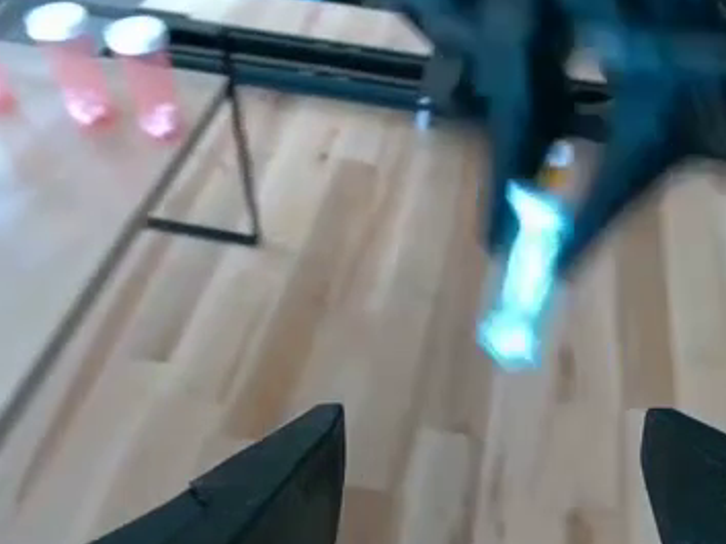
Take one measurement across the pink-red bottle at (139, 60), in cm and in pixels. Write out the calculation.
True size ≈ 6.4 cm
Edge pixels: (133, 16), (151, 136)
Size in the image = √((151 − 133)² + (136 − 16)²) = 121 px
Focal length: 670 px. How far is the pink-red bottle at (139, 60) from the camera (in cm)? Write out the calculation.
Distance = focal length × true size ÷ size in the image = 670 × 6.4 ÷ 121 = 35.4 cm
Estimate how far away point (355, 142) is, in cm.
62.2
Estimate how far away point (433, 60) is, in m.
0.671
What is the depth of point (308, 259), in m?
0.527
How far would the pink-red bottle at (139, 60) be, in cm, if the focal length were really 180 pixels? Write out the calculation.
Distance = focal length × true size ÷ size in the image = 180 × 6.4 ÷ 121 = 9.5 cm
